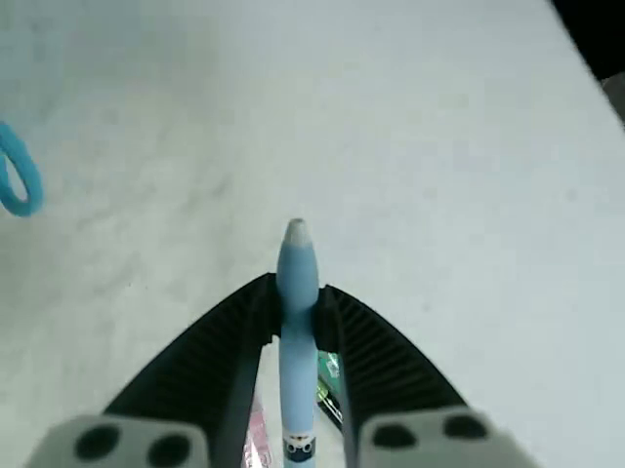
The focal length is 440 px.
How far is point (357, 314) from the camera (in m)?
0.120
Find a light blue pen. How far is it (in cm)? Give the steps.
Location: (295, 264)
Edges: (279, 343), (314, 343)
Apparent span = 314 - 279 = 35 px
Real span ≈ 1.1 cm
Depth = focal length × real span / apparent span = 440 × 1.1 / 35 = 13.8 cm
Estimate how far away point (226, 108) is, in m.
0.225
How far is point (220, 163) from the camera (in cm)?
22.7
